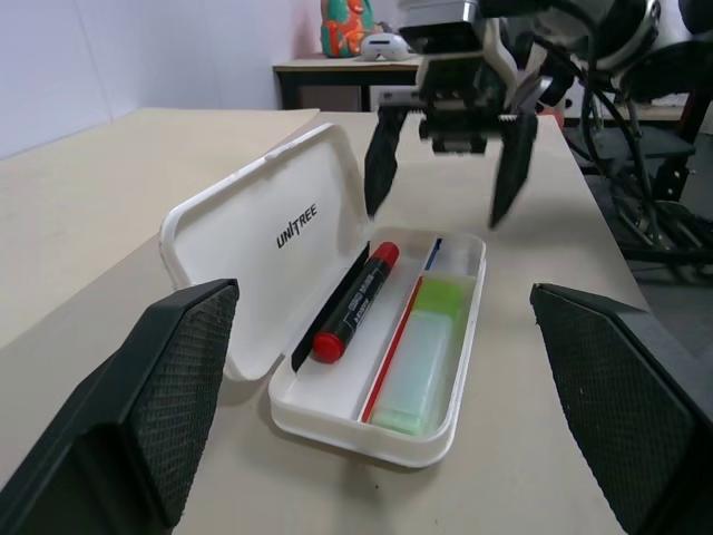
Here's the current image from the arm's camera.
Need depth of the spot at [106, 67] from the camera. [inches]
30.0 in
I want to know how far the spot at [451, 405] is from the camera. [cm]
18.9 cm
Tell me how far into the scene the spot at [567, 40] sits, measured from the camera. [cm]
31.5 cm
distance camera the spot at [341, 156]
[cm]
28.8 cm
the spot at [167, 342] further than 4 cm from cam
Yes
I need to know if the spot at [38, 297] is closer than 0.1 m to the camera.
No
